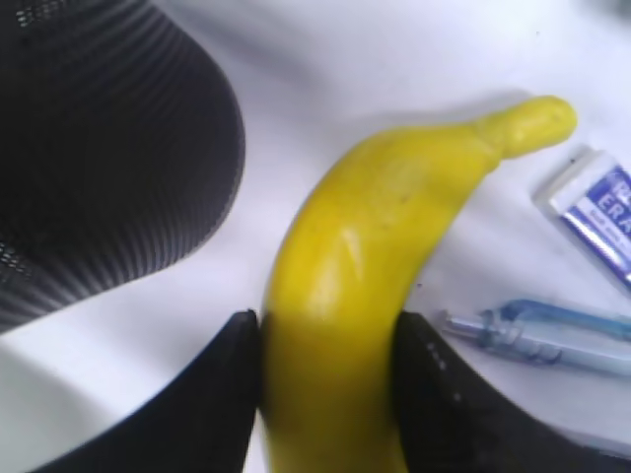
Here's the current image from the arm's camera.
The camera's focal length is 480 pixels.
[INFO] camera depth of the surface at (67,343): 15.0 centimeters
[INFO] sensor-to-surface at (364,166) distance: 10.8 centimeters
[INFO] estimated depth of the surface at (167,325): 14.6 centimeters
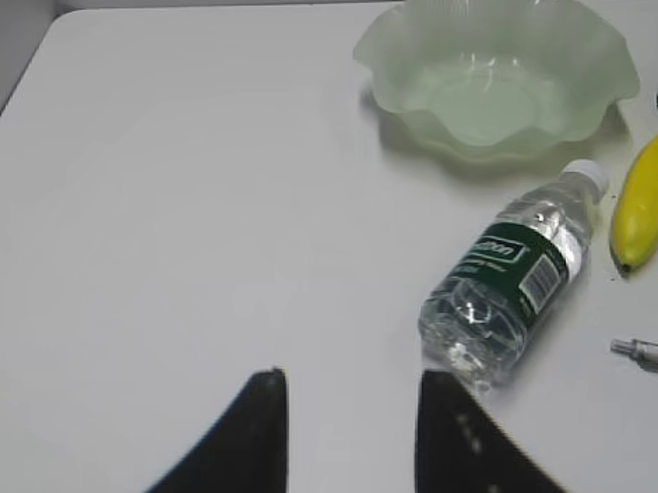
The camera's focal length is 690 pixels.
[INFO] camera depth of the surface at (285,210): 49.7 centimeters
[INFO] sensor-to-surface at (601,323) distance: 42.1 centimeters
[INFO] estimated depth of the surface at (194,273): 46.0 centimeters
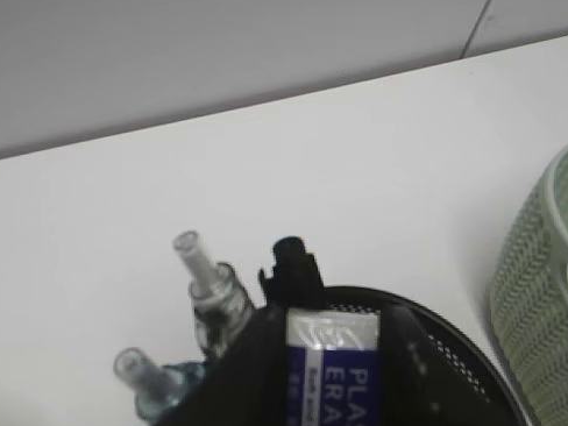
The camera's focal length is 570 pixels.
[INFO] camera depth of the surface at (261,319): 11.1 centimeters
[INFO] sensor-to-surface at (539,240) distance: 18.4 centimeters
[INFO] estimated depth of the surface at (179,210): 26.9 centimeters
